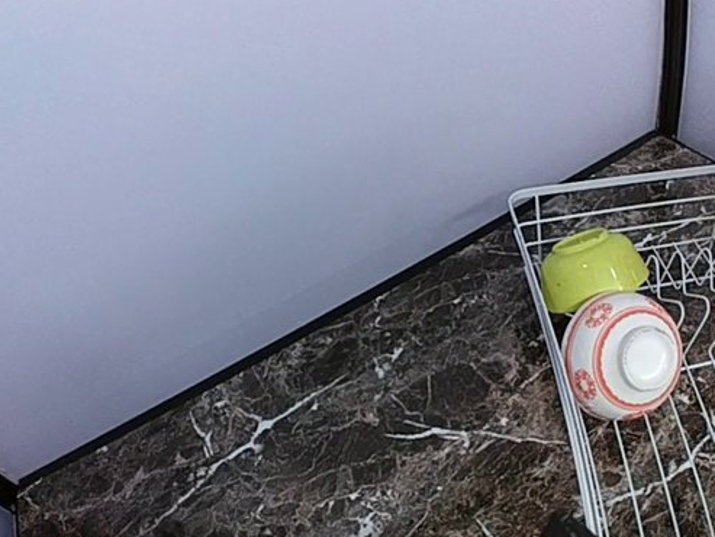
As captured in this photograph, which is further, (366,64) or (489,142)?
(489,142)

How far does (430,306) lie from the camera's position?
1.868 ft

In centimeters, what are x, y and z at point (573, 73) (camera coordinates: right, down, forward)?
(29.6, -26.9, 60.5)

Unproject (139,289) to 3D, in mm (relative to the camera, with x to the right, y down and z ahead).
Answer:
(-228, 21, 488)

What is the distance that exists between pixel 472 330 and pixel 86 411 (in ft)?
1.54

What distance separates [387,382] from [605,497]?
24.7 cm

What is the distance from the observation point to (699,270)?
1.639 feet

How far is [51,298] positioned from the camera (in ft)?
1.46

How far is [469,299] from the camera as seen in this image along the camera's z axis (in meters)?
0.56

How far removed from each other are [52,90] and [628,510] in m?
0.60

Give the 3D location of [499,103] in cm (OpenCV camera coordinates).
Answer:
(17.5, -20.4, 57.6)

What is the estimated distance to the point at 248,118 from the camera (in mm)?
451

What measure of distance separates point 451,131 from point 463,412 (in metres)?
0.32

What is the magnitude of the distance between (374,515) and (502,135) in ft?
1.54

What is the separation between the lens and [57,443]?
0.53m

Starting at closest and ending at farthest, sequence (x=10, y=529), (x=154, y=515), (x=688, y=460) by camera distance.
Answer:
(x=688, y=460), (x=154, y=515), (x=10, y=529)

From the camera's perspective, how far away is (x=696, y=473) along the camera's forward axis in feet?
1.13

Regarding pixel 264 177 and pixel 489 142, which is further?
pixel 489 142

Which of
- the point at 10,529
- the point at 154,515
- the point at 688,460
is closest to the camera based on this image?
the point at 688,460

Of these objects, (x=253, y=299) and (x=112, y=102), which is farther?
(x=253, y=299)

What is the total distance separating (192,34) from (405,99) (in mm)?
236

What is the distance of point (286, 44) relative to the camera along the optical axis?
428 mm

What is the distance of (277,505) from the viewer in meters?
0.43
